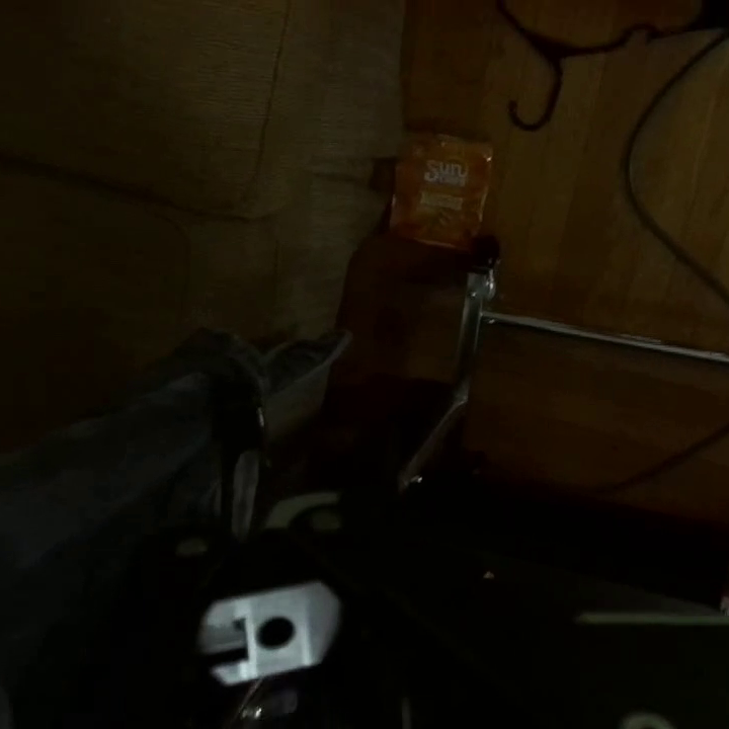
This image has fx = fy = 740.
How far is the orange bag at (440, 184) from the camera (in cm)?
97.8
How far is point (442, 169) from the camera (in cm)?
100.4
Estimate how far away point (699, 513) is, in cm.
107.6
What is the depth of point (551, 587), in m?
0.675
